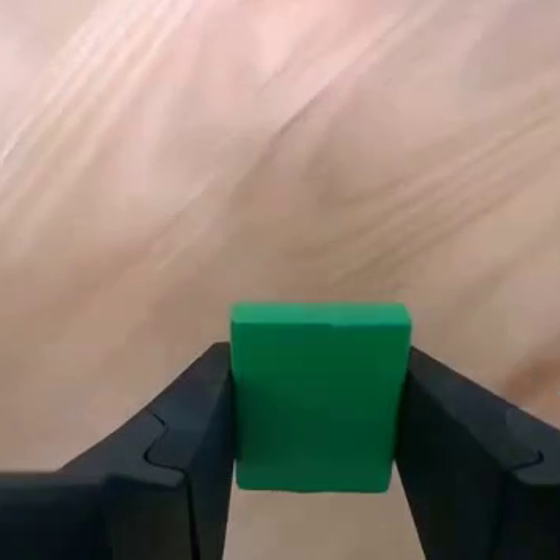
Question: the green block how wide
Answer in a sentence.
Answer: I'd put it at 2.8 centimetres.

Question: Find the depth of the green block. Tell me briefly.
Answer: 8.4 centimetres.

